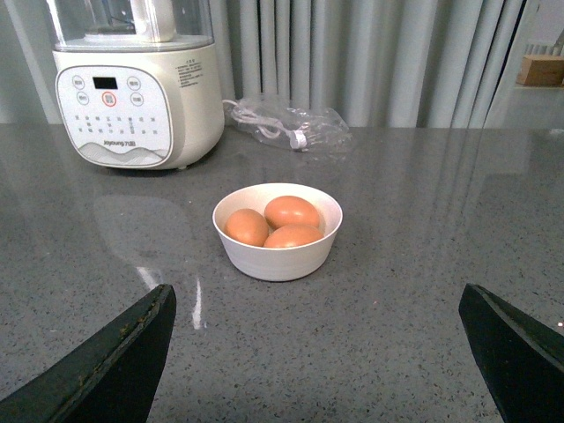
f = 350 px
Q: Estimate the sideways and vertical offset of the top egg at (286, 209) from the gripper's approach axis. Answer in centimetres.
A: Left: 0.5 centimeters and down: 9.9 centimeters
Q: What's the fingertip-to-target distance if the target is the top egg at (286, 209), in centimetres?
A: 25.0 centimeters
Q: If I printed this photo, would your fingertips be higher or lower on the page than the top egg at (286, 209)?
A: Lower
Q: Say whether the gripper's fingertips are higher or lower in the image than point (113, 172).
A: Lower
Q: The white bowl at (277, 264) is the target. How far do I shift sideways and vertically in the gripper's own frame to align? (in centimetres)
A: Left: 1.3 centimeters and down: 11.1 centimeters
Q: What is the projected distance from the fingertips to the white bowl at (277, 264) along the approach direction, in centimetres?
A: 15.6 centimeters
